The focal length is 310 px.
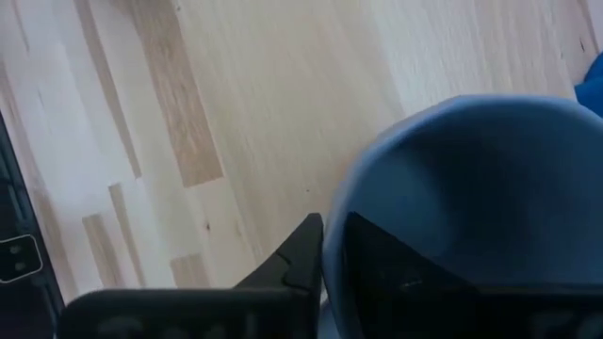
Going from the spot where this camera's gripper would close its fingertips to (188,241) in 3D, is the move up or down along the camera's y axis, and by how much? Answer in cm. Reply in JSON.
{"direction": "down", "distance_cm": 6.1}

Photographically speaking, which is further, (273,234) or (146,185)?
(146,185)

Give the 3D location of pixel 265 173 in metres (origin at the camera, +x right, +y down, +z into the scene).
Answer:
(-0.022, 0.002, 0.183)

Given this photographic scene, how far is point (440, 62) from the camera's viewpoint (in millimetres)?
173

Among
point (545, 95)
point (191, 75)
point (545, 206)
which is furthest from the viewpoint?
point (191, 75)

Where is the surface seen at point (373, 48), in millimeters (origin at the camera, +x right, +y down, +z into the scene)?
(41, -70, 175)

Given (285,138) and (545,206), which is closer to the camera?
(545,206)

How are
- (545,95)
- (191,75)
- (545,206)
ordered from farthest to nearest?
(191,75) > (545,95) > (545,206)

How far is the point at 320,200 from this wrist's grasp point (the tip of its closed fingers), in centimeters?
7.2

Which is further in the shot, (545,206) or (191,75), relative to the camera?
(191,75)

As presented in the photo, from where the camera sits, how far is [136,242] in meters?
0.348

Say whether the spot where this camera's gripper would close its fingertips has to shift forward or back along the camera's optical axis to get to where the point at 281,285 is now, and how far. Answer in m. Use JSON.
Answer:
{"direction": "back", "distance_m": 0.051}

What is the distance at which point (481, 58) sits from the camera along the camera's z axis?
173 mm

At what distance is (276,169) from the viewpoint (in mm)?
182

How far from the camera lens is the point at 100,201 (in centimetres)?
34.8

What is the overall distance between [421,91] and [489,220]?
3.08 inches

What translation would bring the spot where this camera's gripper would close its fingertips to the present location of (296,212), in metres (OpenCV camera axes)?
(-0.014, 0.006, 0.074)

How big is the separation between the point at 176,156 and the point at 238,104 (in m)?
0.188

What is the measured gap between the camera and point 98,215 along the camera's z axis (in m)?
0.349

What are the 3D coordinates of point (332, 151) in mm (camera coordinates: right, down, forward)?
(18, -12, 179)

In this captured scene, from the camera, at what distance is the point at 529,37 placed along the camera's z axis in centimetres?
17.1

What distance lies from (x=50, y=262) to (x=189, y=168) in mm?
207

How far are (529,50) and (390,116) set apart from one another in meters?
0.087

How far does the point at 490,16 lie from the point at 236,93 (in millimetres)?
152

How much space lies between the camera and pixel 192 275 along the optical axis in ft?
1.131

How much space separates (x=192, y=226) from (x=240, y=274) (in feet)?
0.249

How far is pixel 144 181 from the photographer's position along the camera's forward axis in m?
0.343
